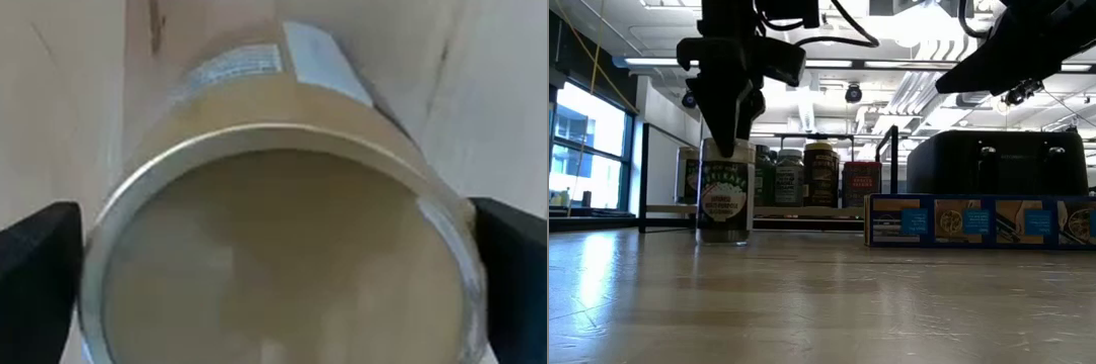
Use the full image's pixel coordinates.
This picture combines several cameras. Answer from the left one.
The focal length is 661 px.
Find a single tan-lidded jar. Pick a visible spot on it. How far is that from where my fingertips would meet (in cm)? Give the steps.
Where the fingertips would meet: at (265, 228), depth ≈ 11.0 cm
Single tan-lidded jar: at (275, 275), depth ≈ 9.5 cm
Ahead = object depth - fingertip depth = 9.5 - 11.0 = -1.5 cm
Right of the fingertips ≈ 0.0 cm
Down from the fingertips ≈ 0.4 cm
Distance = √(ahead² + right² + down²) = √((-1.5)² + 0.0² + 0.4²) = 1.6 cm
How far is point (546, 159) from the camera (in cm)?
19.7
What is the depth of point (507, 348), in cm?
9.2
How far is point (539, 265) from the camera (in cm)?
8.4
